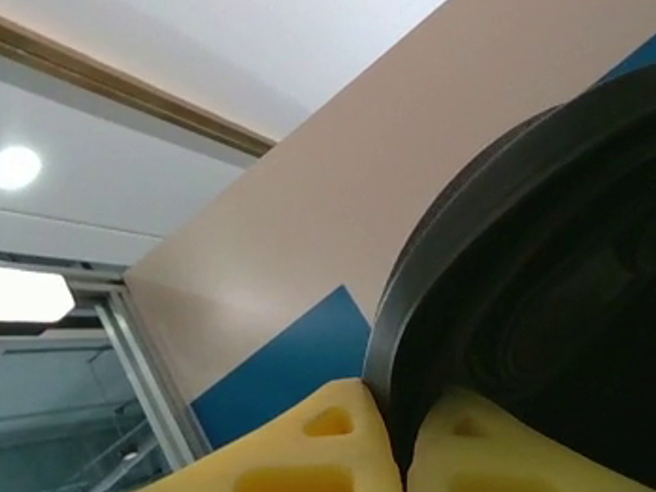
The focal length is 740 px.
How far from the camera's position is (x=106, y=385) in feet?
18.907

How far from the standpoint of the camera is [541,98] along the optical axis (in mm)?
741

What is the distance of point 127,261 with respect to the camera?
131.17 inches

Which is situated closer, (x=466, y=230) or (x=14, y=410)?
(x=466, y=230)

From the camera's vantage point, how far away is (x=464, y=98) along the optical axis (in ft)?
2.549

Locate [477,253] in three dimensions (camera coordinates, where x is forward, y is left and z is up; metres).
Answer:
(0.084, -0.017, -0.001)

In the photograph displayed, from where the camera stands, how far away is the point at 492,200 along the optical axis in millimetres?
83

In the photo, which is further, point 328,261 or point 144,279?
point 144,279

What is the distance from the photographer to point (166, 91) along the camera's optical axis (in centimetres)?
252.7

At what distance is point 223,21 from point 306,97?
69.4 cm

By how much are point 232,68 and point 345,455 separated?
262.6 cm

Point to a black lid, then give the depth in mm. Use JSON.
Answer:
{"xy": [623, 259], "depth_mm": 114}

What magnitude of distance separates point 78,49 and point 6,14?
25.3 centimetres

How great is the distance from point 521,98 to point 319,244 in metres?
0.273

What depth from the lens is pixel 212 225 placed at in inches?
35.59

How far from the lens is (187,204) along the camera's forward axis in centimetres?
314.2

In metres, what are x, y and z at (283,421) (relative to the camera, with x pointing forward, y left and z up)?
(0.085, 0.005, -0.019)

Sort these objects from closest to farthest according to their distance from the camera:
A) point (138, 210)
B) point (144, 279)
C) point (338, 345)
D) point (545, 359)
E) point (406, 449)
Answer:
point (406, 449), point (545, 359), point (338, 345), point (144, 279), point (138, 210)
